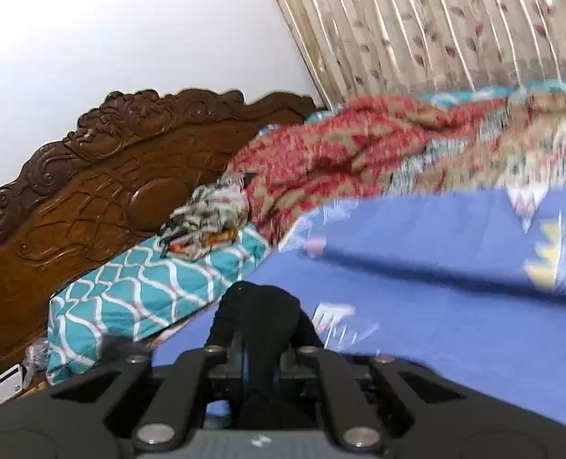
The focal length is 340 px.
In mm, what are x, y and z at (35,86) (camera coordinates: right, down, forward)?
(-738, -453, 793)

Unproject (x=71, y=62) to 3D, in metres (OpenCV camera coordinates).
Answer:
(-0.653, -0.546, 0.857)

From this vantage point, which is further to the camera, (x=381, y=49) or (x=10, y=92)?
(x=381, y=49)

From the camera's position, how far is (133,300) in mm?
678

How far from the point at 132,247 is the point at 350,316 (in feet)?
2.411

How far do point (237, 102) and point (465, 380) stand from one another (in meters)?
1.158

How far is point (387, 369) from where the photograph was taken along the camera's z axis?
81mm

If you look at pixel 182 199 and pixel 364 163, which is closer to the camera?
pixel 364 163

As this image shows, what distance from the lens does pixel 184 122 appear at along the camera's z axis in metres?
1.086

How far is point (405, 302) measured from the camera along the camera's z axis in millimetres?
497

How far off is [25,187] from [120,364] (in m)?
0.995

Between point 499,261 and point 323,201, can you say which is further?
point 323,201

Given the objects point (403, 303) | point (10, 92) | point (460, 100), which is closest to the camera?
point (403, 303)

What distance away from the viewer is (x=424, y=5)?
96.7cm

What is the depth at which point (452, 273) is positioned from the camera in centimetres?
46.7

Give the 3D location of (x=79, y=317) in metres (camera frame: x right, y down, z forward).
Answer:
(-0.428, 0.183, 0.625)

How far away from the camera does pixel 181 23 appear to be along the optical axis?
1.085 m

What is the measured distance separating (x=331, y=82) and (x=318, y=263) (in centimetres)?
101.6

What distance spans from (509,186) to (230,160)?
922 mm

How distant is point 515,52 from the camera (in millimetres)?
826

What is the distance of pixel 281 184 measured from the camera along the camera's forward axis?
905mm

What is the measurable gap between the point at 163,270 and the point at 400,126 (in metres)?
0.702

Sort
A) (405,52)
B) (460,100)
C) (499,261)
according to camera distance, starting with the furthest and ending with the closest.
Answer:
1. (405,52)
2. (460,100)
3. (499,261)
